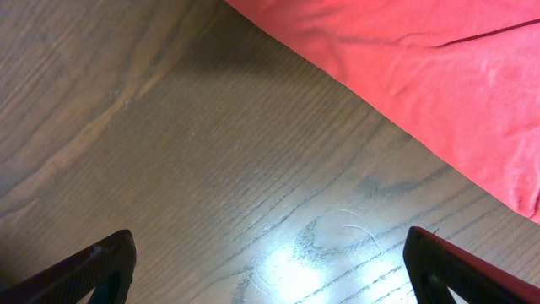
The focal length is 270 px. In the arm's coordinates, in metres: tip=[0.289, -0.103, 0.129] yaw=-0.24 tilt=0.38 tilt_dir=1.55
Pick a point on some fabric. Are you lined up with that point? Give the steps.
Fabric: pixel (435, 58)
Going straight down, the gripper lands at: (282, 182)
Gap right in the image ≈ 0.119 m
Gap up in the image ≈ 0.100 m
Image right, in the arm's axes = (cos(yaw), sin(yaw)) = (cos(-0.24), sin(-0.24)) = (0.971, -0.238)
Image up, in the arm's axes = (-sin(yaw), cos(yaw)) = (0.238, 0.971)
Move = gap right × image right + gap up × image up = 0.119 × (0.971, -0.238) + 0.100 × (0.238, 0.971) = (0.139, 0.069) m
Target = tip + move = (0.289, -0.103) + (0.139, 0.069) = (0.428, -0.034) m
Length of the move = √(0.139² + 0.069²) = 0.155 m
Lined up (within 0.02 m)? 0.155 ≥ 0.02, so no
